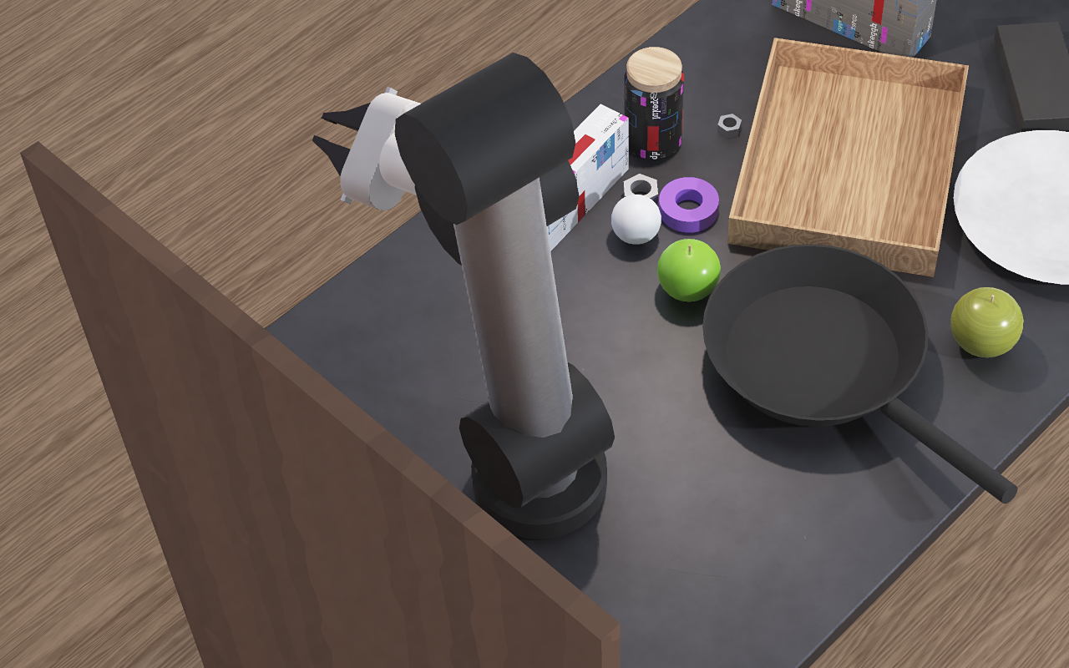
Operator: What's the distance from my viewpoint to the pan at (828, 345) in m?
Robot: 2.12 meters
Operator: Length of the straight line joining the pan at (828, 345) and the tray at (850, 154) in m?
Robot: 0.29 meters
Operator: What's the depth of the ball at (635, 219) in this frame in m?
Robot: 2.18 meters
